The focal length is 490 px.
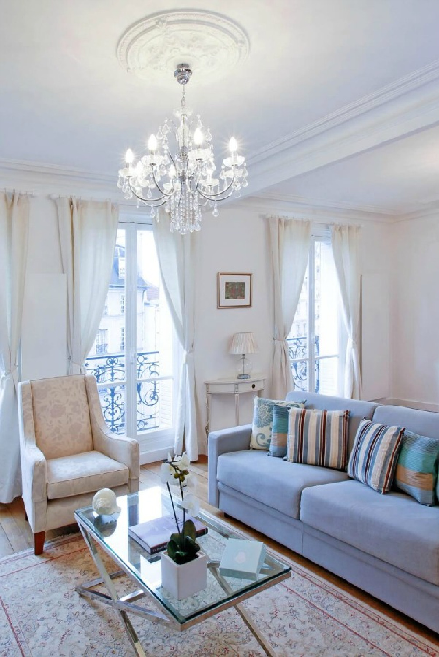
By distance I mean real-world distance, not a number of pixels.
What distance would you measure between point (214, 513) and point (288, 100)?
9.30 ft

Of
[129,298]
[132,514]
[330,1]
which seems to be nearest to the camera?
[330,1]

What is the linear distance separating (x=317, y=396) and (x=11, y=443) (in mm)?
2451

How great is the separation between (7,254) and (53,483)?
193 cm

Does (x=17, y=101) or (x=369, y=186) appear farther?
(x=369, y=186)

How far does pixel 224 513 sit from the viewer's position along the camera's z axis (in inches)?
142

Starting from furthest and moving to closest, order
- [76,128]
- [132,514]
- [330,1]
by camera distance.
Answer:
1. [76,128]
2. [132,514]
3. [330,1]

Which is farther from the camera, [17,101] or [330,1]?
[17,101]

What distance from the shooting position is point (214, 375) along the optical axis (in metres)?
5.14

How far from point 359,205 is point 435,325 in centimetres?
182

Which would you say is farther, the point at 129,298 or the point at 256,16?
the point at 129,298

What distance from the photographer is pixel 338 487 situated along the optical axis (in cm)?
289

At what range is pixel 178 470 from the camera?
2107 millimetres

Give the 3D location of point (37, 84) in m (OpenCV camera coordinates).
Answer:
(-0.95, -1.28, 2.57)

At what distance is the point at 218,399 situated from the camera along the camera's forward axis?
203 inches

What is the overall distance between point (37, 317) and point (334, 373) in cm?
383

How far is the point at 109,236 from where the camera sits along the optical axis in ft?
14.4

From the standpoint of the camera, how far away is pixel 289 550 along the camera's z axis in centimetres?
309

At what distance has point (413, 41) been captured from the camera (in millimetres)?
2209

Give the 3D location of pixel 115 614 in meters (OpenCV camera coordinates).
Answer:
(-0.52, 1.44, 2.47)

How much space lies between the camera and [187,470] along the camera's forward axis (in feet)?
6.99

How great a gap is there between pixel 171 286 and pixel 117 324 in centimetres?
64

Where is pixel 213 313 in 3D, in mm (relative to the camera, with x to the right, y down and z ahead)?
(-66, -158, 5137)
